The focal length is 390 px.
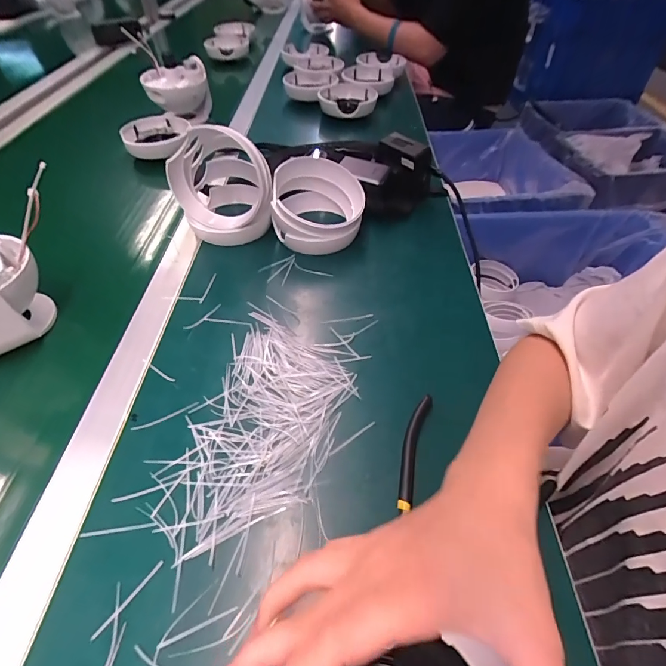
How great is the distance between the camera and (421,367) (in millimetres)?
375

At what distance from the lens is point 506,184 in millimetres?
1358

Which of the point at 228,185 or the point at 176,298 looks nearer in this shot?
the point at 176,298

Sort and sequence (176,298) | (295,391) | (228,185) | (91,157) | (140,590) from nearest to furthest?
1. (140,590)
2. (295,391)
3. (176,298)
4. (228,185)
5. (91,157)

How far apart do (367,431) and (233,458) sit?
114mm

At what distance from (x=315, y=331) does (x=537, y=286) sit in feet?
2.573

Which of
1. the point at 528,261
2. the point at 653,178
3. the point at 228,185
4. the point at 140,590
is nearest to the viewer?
the point at 140,590

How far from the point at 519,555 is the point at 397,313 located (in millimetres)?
283

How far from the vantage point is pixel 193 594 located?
255mm

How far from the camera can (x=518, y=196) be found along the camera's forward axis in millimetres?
911

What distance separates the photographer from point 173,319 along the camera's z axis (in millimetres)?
425

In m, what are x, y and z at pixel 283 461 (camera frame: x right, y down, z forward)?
(-0.041, 0.104, 0.315)

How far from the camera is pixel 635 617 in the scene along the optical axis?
7.82 inches

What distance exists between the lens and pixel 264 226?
0.499 metres

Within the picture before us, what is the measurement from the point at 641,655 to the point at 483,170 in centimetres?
135.7

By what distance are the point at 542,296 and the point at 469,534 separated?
0.939 m

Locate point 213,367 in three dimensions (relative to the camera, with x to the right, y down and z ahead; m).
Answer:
(-0.116, 0.034, 0.378)

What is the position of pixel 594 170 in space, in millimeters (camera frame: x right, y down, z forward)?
(1230, -766, 1822)

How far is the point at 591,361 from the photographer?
0.913ft

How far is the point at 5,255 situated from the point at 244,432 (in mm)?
328

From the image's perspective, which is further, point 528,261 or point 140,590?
point 528,261

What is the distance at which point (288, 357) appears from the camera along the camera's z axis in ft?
1.260

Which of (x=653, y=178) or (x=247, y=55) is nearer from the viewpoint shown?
(x=247, y=55)
